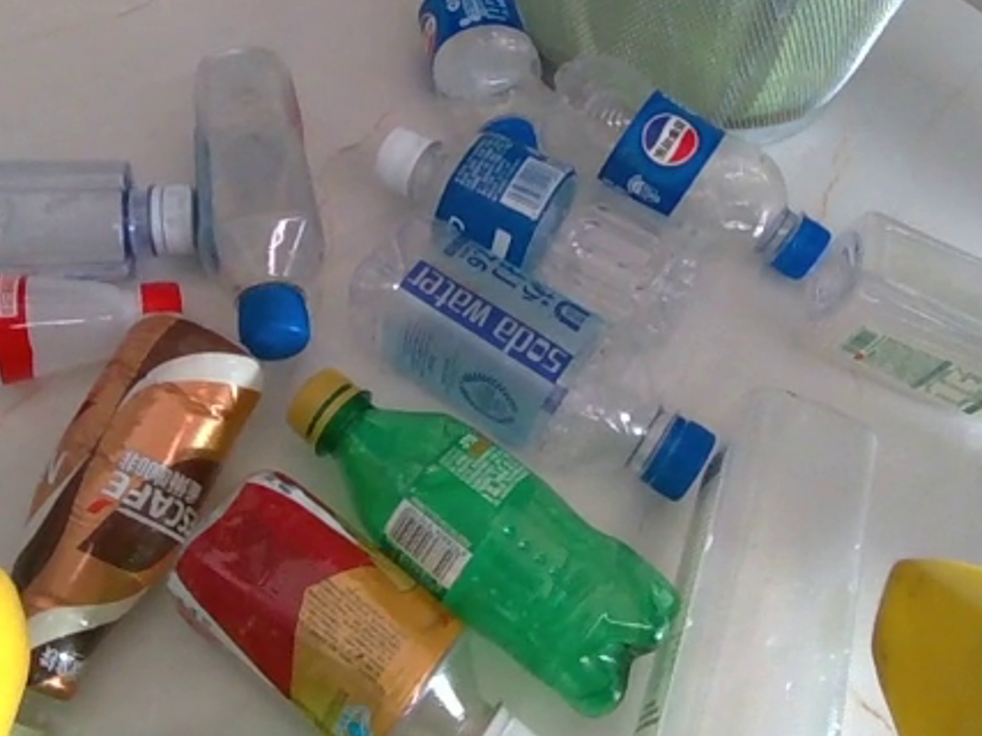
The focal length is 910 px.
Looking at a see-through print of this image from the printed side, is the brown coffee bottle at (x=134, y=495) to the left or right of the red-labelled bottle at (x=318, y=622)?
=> left
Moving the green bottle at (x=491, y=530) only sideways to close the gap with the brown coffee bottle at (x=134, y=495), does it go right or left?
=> left
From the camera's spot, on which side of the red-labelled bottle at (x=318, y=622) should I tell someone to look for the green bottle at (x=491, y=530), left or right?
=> right
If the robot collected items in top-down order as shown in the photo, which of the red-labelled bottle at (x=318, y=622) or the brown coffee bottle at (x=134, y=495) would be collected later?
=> the red-labelled bottle
